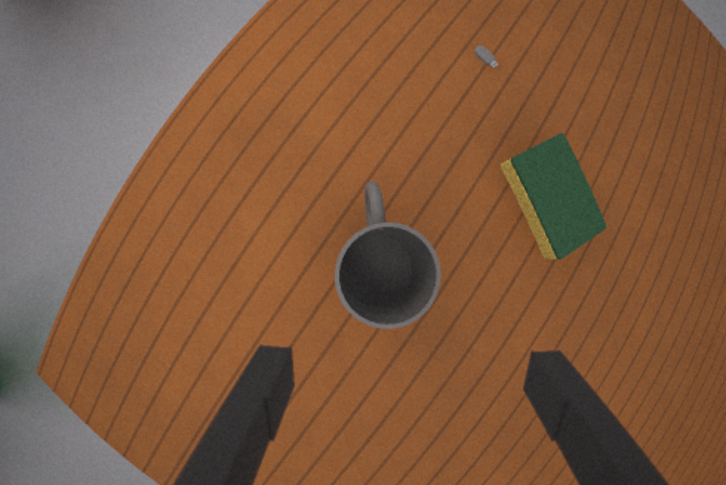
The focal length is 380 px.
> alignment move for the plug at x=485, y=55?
101 millimeters right, 173 millimeters up.
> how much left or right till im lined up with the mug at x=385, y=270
6 millimeters left.
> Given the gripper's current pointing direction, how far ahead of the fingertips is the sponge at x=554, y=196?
Approximately 256 millimeters.
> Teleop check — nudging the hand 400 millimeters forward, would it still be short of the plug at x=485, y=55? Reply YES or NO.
NO.
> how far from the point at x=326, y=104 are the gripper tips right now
Approximately 315 millimeters.
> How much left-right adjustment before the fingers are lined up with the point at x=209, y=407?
182 millimeters left.
